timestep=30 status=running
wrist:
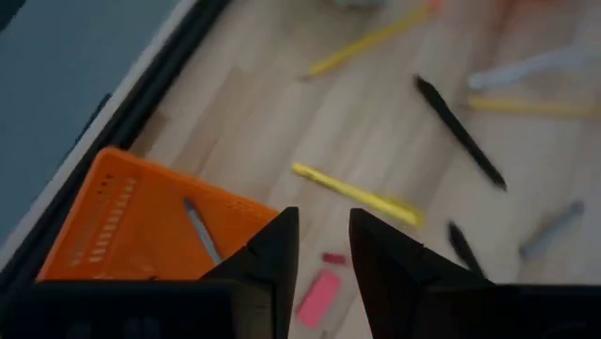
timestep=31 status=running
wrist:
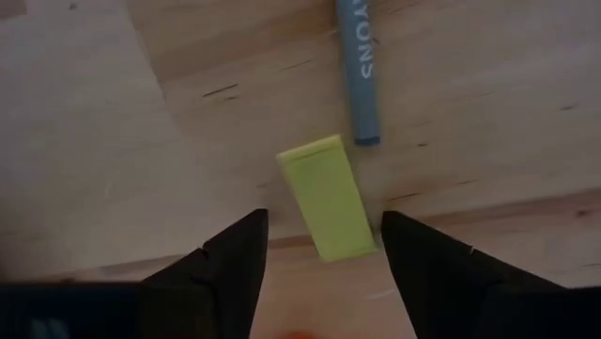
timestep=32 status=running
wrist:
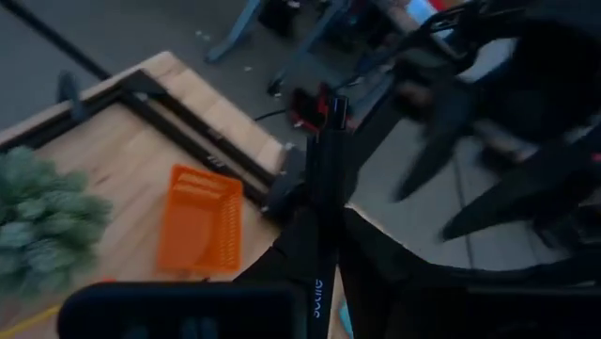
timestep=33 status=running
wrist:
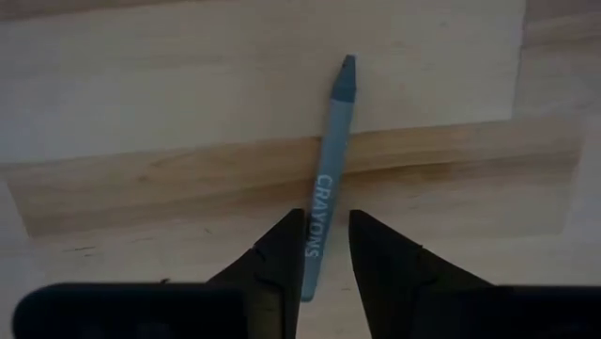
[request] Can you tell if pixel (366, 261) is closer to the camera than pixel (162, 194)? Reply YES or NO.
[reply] YES.
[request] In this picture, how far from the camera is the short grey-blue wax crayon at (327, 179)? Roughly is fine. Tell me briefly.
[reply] About 105 millimetres.
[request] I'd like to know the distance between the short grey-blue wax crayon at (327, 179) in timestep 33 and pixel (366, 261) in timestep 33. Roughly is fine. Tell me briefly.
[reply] Straight line: 32 millimetres.
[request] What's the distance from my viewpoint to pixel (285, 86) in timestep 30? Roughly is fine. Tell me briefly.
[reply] Around 298 millimetres.
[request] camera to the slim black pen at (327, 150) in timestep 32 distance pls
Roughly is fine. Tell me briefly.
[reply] 96 millimetres.
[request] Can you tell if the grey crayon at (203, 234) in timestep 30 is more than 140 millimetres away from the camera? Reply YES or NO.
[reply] YES.
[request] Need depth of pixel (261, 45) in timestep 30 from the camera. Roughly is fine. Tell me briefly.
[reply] Close to 300 millimetres.
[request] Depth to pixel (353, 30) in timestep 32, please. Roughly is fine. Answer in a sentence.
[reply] The camera is 2915 millimetres from pixel (353, 30) in timestep 32.
